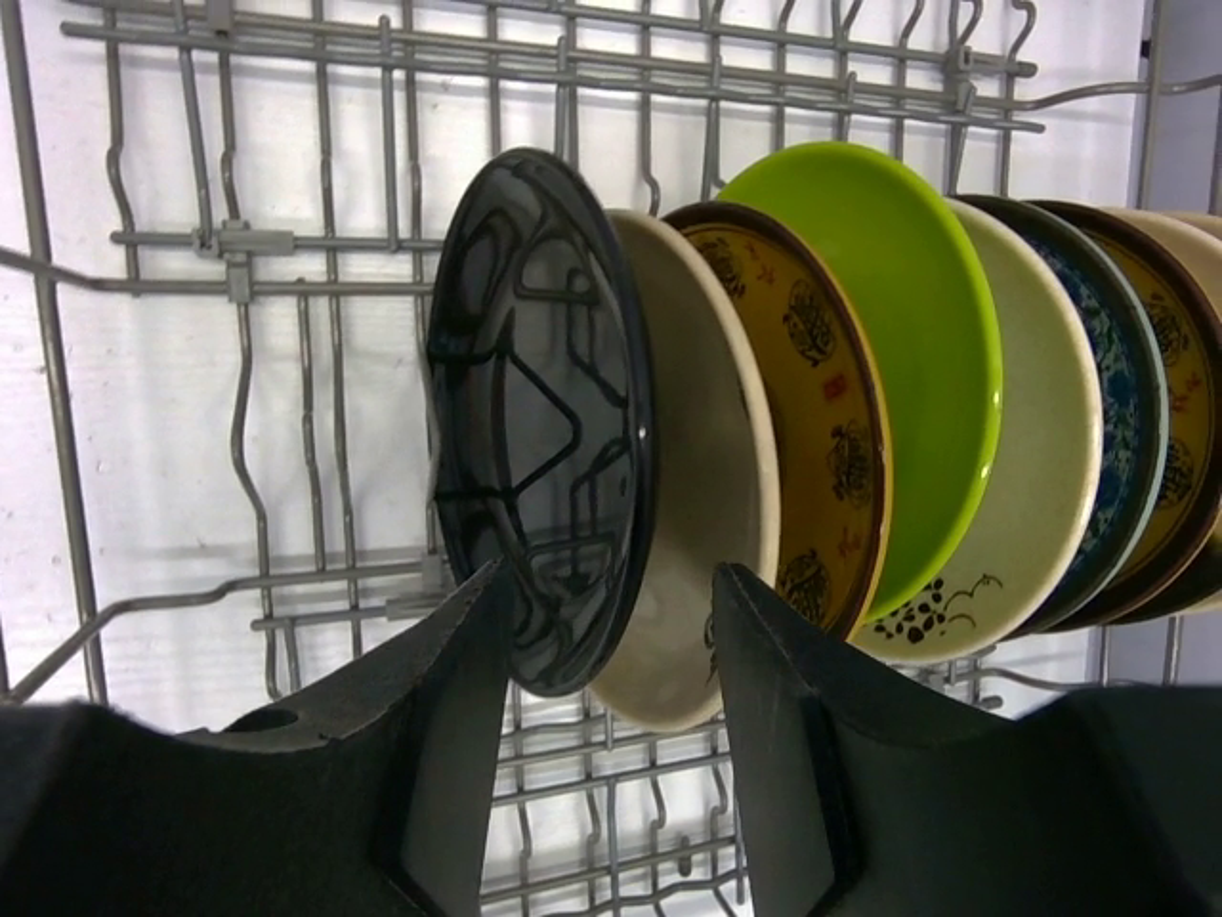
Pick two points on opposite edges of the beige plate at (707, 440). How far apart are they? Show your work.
Real size: about 12.1 cm
Edge pixels: (680, 730), (699, 254)
Size in the image = sqrt((699 - 680)^2 + (730 - 254)^2) = 476 px
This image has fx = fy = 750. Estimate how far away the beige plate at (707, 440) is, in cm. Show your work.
Depth = focal length * real size / size in the image = 750 * 12.1 / 476 = 19.1 cm
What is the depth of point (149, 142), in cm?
23.6
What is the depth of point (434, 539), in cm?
27.9
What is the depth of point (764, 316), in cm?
21.6
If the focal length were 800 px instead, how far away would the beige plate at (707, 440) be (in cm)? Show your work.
Depth = focal length * real size / size in the image = 800 * 12.1 / 476 = 20.3 cm
